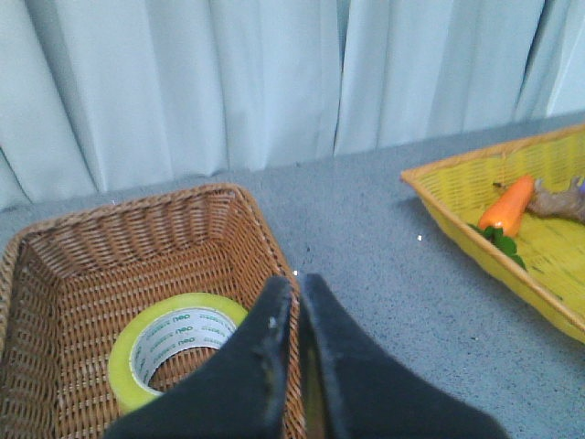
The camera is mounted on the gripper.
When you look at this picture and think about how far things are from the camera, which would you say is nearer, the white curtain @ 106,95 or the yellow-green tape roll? The yellow-green tape roll.
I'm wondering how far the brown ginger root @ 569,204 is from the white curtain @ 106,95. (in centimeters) About 56.1 cm.
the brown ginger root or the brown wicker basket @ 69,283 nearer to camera The brown wicker basket.
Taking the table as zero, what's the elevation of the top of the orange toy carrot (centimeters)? About 4.7 cm.
